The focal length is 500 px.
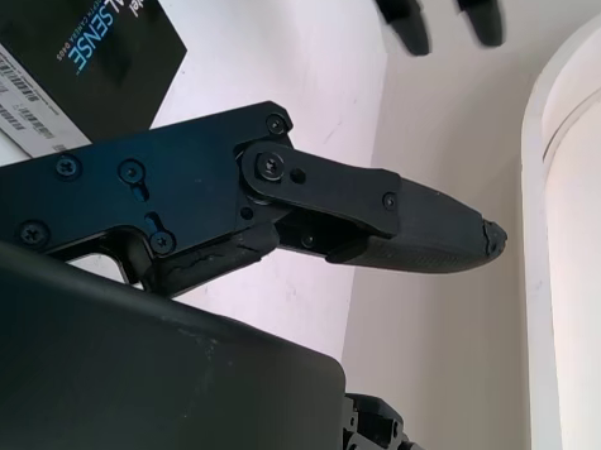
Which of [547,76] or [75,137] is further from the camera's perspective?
[547,76]

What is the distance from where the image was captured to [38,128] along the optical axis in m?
0.22

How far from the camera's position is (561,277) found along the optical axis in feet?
2.29

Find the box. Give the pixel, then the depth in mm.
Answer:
(42, 41), 197 mm

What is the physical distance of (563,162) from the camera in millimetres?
789

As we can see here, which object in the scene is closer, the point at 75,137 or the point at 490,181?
the point at 75,137

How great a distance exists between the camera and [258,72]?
19.20 inches

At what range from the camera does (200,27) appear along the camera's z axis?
1.262 ft

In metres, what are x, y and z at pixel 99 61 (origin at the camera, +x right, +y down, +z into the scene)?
(-0.091, -0.074, 0.226)

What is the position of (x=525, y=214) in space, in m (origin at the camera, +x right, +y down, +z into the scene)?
(0.293, -0.014, 0.642)

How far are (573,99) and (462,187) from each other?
0.24 meters

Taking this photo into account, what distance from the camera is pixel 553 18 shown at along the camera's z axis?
91.9 centimetres

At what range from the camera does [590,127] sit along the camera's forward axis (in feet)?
2.64

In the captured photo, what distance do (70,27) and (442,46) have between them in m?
0.89

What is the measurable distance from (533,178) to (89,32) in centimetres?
60.2

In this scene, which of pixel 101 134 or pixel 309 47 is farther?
pixel 309 47

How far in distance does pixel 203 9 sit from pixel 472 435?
1.897 feet

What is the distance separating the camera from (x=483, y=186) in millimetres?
802
